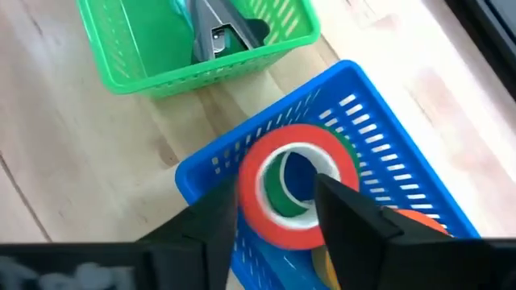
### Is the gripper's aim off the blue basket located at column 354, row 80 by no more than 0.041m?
no

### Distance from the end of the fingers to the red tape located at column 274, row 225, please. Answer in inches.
about 0.6in

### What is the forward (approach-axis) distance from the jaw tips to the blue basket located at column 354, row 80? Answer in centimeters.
about 3.4cm

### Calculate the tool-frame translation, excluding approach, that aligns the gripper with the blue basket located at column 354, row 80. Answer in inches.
right by 1.5in; up by 1.6in

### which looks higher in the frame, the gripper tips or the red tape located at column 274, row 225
the gripper tips

